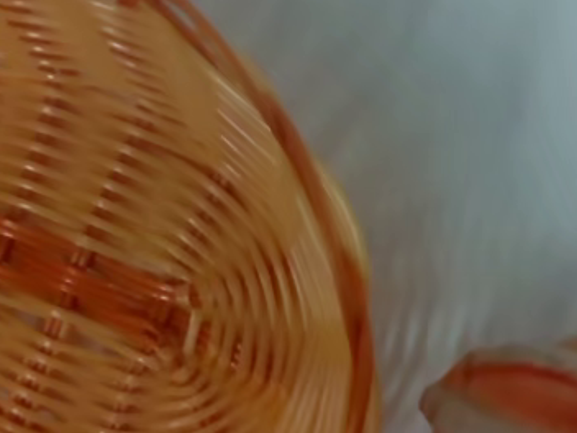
Estimate how far from the lens point 551,127 is. Use a full sentence.
The camera's distance to point 551,127 comes out to 0.198 m.
Distance of the basket near 46,268 from the lens? Use a full sentence.
From the look of it, the basket near 46,268 is 0.228 m from the camera.
What's the camera's distance to point 353,412? Use a full sentence.
The z-distance from the camera to point 353,412 is 0.169 m.
Is distance camera to point 131,118 smaller than 0.4 m? Write 1 for yes and 0 for no.
1
How far into the scene is point 495,187, counting from the camera? Use a full sentence.
From the look of it, point 495,187 is 0.201 m from the camera.
i need the depth for point 389,230
Use a full sentence.
The distance from the camera to point 389,230 is 0.209 m.
the depth at point 33,407? Use a full sentence.
Relative to the camera, point 33,407 sits at a depth of 0.224 m.
